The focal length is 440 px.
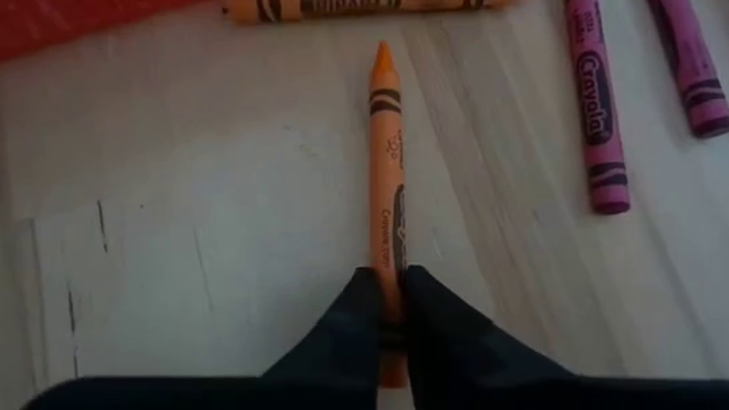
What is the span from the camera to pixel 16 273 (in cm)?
9.6

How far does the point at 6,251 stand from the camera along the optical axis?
97mm

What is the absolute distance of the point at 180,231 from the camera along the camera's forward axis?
10.3 cm

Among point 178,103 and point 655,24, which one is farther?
point 655,24

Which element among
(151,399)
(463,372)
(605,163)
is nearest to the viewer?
(151,399)

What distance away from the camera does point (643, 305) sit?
0.112 m

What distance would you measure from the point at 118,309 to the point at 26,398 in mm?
26

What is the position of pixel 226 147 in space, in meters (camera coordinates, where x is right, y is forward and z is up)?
(-0.035, 0.110, 0.015)

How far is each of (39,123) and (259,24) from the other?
0.202 feet

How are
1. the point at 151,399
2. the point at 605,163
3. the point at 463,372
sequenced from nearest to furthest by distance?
the point at 151,399, the point at 463,372, the point at 605,163

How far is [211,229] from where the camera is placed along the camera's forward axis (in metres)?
0.104

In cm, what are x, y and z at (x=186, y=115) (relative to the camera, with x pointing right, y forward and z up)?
(-4.6, 11.1, 2.3)

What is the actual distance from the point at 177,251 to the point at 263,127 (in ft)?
0.124

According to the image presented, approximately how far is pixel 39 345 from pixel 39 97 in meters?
0.061

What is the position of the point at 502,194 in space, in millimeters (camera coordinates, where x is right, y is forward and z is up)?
(36, 115, 3)

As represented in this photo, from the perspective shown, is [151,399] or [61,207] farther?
[61,207]

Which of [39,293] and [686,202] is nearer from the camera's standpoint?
[39,293]

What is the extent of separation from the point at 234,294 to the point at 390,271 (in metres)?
0.037

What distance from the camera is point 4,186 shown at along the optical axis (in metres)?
0.101

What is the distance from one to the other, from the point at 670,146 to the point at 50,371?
0.167 m

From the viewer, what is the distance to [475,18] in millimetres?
128

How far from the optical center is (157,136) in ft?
0.356

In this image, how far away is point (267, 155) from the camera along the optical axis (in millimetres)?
111
